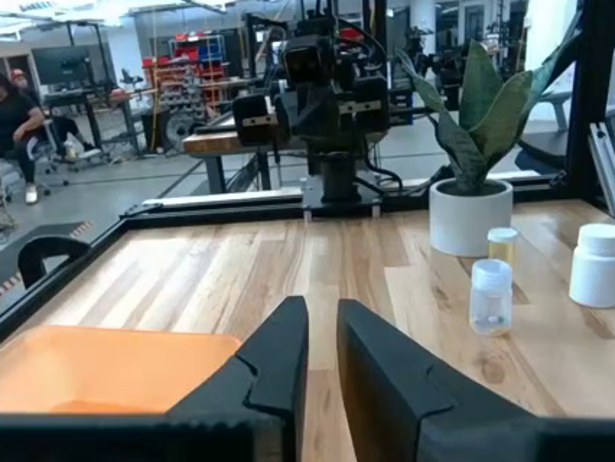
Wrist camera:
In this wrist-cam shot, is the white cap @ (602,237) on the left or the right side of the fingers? right
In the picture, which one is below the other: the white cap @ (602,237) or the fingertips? the fingertips
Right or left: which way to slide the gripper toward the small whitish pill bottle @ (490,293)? right
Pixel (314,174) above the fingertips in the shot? yes
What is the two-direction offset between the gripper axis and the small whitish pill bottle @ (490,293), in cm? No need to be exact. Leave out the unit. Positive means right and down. 17, 12
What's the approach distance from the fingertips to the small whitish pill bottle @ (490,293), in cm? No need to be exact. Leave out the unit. 27
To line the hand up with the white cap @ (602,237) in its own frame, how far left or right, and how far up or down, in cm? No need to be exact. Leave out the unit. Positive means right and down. 27, 8
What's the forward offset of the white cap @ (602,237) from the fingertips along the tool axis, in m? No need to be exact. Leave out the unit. 0.29
